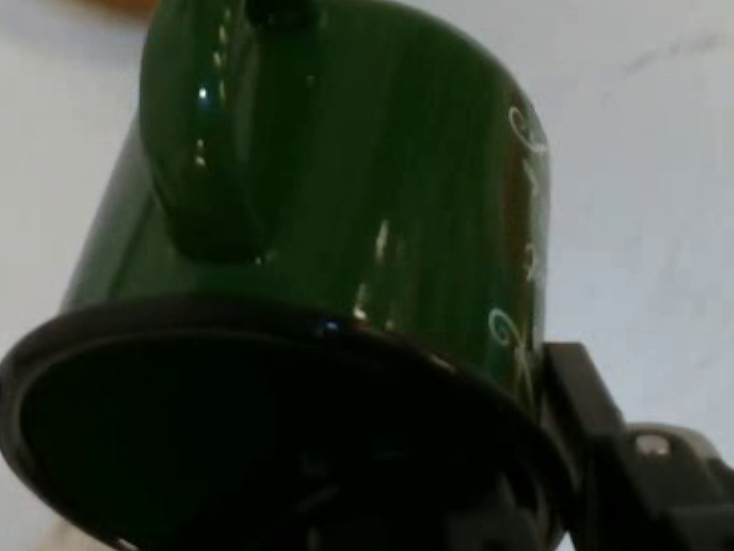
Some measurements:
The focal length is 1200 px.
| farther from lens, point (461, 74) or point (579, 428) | point (461, 74) |
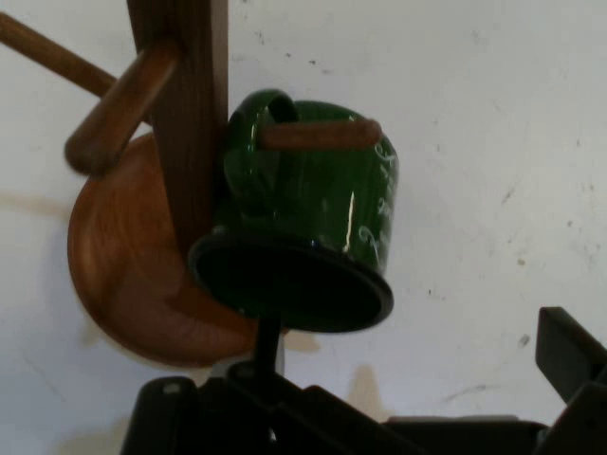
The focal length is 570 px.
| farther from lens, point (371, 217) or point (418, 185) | point (418, 185) |
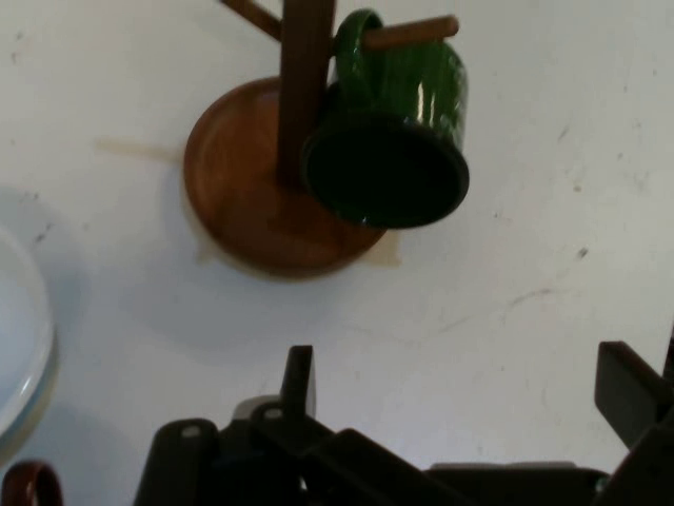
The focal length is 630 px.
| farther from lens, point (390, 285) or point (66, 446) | point (390, 285) |
